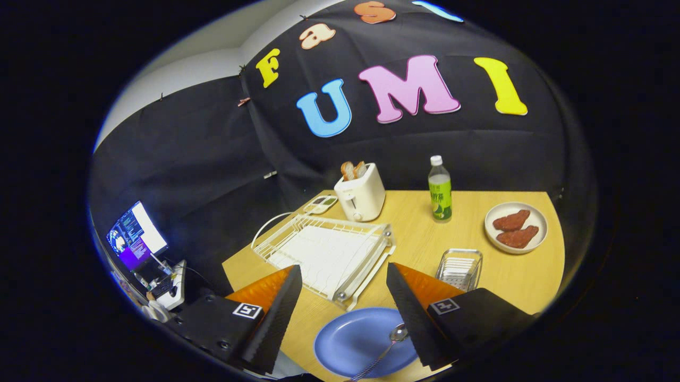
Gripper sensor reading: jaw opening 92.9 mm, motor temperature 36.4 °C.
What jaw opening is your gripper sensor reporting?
My gripper sensor reports a jaw opening of 92.9 mm.
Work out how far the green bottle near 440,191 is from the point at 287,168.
98.2 cm
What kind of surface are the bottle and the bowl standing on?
A light wooden table
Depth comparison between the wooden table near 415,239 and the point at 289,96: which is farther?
the point at 289,96
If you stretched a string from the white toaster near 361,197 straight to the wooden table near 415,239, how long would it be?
20.9 cm
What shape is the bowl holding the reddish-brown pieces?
Round
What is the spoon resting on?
The spoon is resting on the blue plate.
